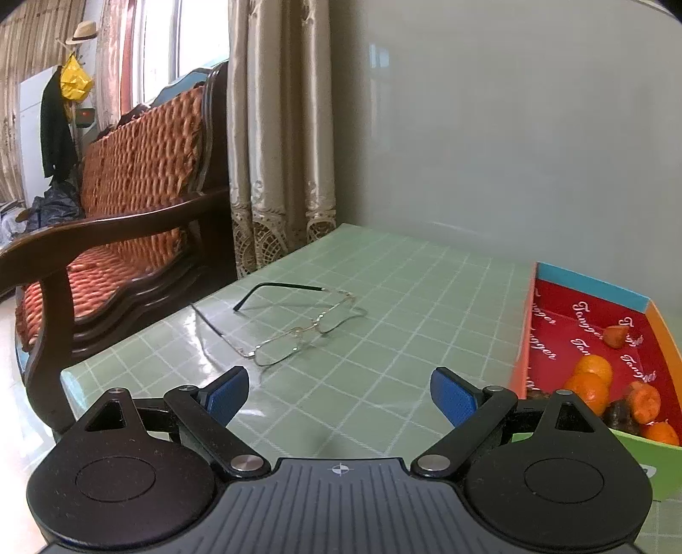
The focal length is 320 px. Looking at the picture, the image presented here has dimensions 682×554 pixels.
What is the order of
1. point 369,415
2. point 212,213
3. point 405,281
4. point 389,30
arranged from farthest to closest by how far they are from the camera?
point 212,213
point 389,30
point 405,281
point 369,415

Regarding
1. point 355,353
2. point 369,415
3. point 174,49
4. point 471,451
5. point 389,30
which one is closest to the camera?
point 471,451

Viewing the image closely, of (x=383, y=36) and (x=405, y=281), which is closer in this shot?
(x=405, y=281)

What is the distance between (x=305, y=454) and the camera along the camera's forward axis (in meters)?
0.181

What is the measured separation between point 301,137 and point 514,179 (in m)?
0.397

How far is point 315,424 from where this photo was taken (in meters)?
0.203

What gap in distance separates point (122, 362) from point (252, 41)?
0.551 metres

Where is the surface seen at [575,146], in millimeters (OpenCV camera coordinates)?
(363, -229, 355)

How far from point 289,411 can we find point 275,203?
44.6 centimetres

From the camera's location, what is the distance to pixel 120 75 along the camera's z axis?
108.1 centimetres

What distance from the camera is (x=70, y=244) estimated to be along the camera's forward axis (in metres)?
0.380

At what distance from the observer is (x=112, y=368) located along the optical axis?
236 millimetres

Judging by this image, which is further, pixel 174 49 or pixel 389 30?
pixel 174 49

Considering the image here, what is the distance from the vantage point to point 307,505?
0.160 feet

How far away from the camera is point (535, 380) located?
22.7 centimetres

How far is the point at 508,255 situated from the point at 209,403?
529mm

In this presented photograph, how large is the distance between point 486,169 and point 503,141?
0.194 ft

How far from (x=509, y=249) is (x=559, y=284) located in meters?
0.200

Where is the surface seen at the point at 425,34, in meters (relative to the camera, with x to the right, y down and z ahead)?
(0.148, -0.457, 0.406)

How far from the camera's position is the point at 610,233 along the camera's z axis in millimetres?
367

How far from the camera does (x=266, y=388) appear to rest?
233 millimetres

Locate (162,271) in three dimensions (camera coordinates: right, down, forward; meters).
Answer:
(-0.393, -0.051, 0.624)

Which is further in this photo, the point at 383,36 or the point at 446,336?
the point at 383,36
